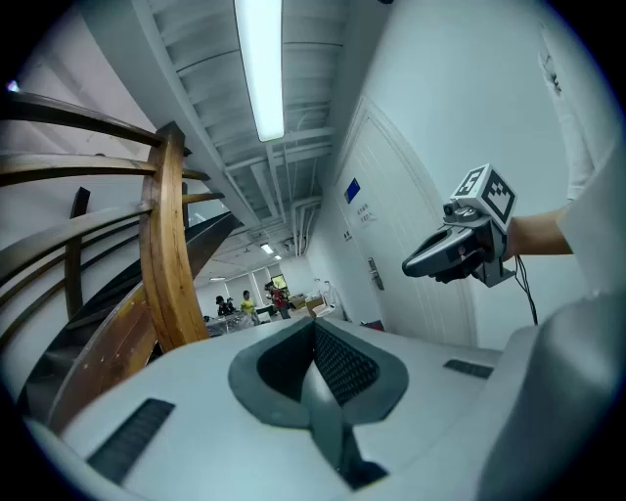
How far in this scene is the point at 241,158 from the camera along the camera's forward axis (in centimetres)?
134.8

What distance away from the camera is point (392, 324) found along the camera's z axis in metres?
1.361

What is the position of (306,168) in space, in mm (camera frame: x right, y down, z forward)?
(-98, -1073, 1872)

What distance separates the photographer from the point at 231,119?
908 millimetres

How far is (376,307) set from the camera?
1.672 m

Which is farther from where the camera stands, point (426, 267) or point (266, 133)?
point (266, 133)

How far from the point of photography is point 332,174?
1594 millimetres

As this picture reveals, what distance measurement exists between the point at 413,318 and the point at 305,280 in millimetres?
3683

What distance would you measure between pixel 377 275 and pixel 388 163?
1013 mm

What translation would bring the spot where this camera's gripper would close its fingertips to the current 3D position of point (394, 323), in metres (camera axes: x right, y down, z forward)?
(0.831, 0.740, 1.210)

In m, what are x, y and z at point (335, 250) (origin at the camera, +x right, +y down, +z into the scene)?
(0.380, 0.048, 2.506)

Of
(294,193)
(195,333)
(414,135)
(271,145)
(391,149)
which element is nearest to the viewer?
(195,333)

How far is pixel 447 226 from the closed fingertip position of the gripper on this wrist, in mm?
235

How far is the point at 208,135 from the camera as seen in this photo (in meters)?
0.934

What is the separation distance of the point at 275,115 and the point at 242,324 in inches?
62.08

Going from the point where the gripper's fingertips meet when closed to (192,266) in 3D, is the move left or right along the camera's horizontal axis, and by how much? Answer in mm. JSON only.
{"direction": "left", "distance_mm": 753}

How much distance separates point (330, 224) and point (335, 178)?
91.5 cm

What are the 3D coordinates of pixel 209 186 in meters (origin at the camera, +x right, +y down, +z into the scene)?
(-1.051, -0.616, 1.248)

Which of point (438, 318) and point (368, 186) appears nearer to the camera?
point (438, 318)

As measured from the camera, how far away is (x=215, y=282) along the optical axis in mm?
4414

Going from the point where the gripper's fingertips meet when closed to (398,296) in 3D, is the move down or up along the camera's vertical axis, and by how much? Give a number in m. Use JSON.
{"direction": "down", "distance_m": 0.384}

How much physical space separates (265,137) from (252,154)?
22.39 inches

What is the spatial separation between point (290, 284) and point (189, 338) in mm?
4079

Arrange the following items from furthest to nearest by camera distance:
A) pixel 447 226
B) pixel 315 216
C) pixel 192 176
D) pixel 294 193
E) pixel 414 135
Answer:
1. pixel 315 216
2. pixel 294 193
3. pixel 192 176
4. pixel 414 135
5. pixel 447 226

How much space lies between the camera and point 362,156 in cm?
99.3

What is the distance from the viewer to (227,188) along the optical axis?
139.5cm

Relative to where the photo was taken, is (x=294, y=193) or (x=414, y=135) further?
(x=294, y=193)
